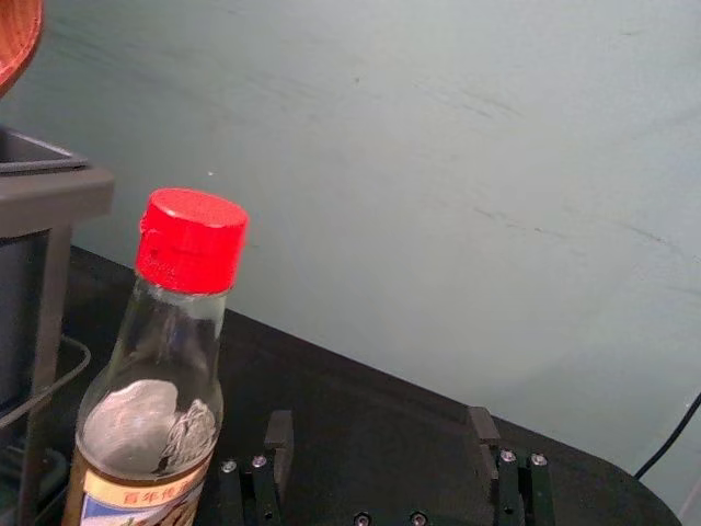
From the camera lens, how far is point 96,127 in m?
0.692

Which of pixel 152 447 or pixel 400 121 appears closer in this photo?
pixel 152 447

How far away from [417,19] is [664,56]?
0.313m

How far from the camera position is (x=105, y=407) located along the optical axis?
13.6 cm

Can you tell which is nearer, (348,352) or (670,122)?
(670,122)

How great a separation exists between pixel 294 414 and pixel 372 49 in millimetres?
499

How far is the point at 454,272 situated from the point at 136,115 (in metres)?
0.556

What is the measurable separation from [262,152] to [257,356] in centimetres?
39.2

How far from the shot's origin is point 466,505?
11.63 inches

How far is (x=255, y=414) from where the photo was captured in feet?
0.996

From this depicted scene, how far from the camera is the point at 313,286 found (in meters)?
0.715

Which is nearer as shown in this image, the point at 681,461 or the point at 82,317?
the point at 82,317

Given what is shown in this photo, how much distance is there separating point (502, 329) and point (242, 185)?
46.9cm

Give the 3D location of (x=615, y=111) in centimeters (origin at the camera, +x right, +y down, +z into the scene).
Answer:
(35.0, -20.1, 56.3)

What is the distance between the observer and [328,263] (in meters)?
0.698

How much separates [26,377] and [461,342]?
0.629 metres

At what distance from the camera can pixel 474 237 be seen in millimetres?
645

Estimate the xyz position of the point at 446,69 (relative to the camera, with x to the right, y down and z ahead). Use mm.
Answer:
(132, -265, 586)

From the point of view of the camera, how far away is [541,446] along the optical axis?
384mm

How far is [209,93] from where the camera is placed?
25.53 inches

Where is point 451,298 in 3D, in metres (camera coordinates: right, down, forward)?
(0.161, 0.055, 0.680)

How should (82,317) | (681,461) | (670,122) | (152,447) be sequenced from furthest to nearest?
1. (681,461)
2. (670,122)
3. (82,317)
4. (152,447)

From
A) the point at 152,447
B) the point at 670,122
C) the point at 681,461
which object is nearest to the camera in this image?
the point at 152,447
